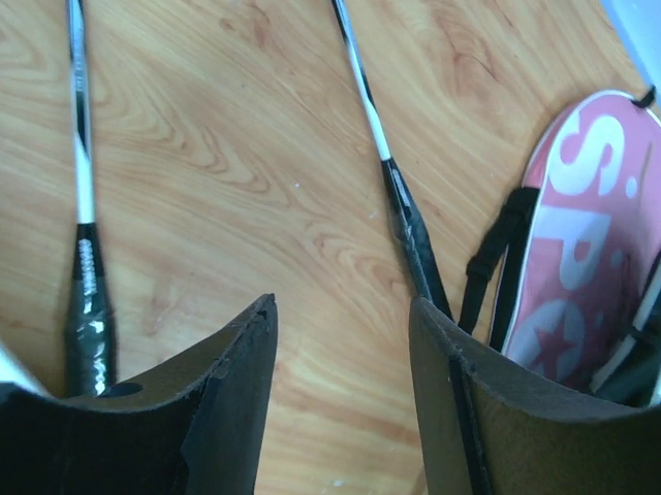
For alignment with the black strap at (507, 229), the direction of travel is right.
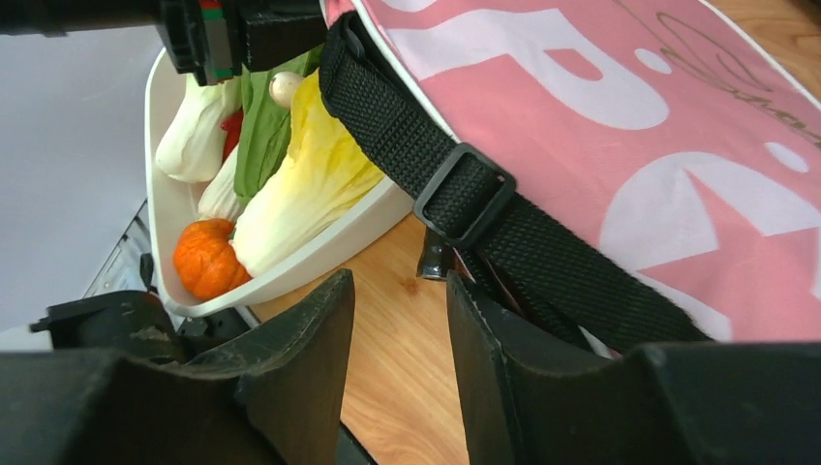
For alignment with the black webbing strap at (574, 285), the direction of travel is right.
